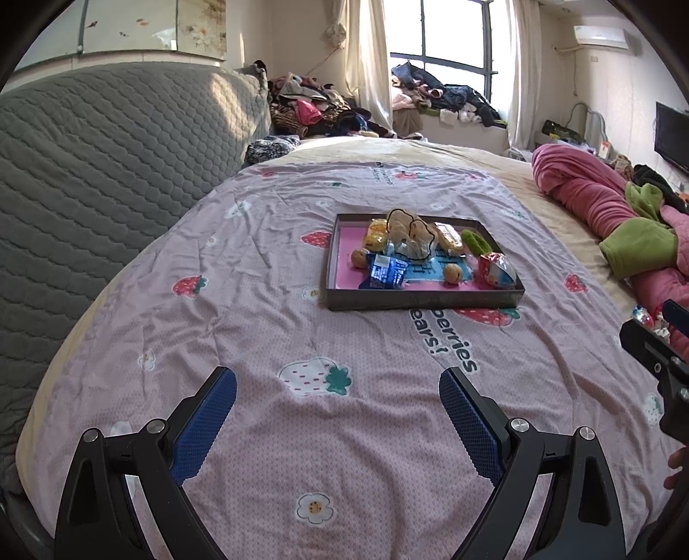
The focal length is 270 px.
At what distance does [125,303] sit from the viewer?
0.342 meters

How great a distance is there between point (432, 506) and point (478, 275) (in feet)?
1.186

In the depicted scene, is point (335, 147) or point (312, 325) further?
point (335, 147)

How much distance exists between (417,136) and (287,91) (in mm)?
1225

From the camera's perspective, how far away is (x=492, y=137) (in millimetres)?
2231

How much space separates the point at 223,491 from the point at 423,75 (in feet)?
11.596

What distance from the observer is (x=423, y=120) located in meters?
2.265

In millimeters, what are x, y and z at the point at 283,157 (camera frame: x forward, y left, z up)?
(1119, 266, 651)

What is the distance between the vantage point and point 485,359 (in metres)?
0.281

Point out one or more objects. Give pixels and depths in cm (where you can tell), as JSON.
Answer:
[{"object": "lilac strawberry-print sheet", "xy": [266, 328], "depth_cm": 32.9}, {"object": "pink floor", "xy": [351, 278], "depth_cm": 41.0}, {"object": "red-and-blue plastic-wrapped ball", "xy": [497, 269], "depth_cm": 35.4}, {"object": "beige drawstring mesh pouch", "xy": [407, 228]}, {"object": "blue foil snack packet", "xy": [385, 272], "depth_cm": 38.0}]

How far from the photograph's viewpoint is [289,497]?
6.98 inches

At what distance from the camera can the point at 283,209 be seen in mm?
603

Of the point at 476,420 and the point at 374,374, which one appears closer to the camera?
the point at 476,420

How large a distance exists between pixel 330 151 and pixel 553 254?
1077 millimetres

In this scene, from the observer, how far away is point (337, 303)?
36.1 cm

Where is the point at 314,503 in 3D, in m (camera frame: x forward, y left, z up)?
(0.174, 0.022, -0.176)

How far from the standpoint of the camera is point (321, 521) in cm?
16.2

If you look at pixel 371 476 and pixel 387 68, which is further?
pixel 387 68
